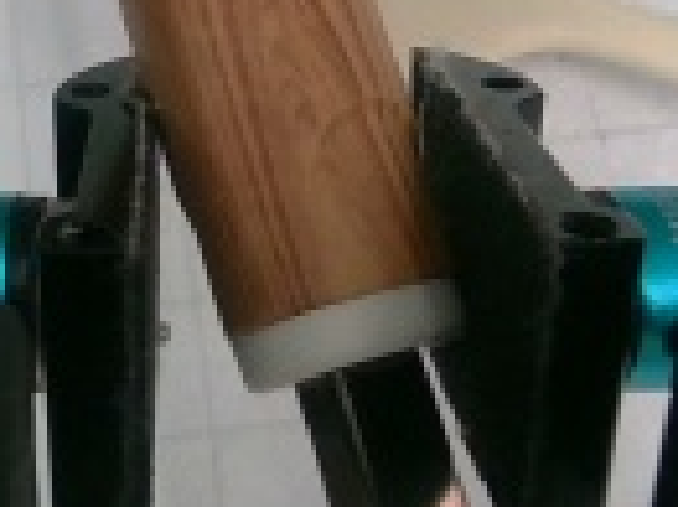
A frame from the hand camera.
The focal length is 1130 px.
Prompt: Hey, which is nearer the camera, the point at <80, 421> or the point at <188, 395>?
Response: The point at <80, 421>

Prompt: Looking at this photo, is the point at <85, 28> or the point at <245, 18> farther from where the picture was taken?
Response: The point at <85, 28>

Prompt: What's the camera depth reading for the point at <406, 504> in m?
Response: 0.089 m

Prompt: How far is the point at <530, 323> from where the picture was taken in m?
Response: 0.078 m

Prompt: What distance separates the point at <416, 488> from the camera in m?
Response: 0.089 m

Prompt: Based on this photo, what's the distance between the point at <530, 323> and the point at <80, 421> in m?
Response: 0.031 m

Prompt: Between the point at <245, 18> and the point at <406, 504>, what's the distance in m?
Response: 0.039 m

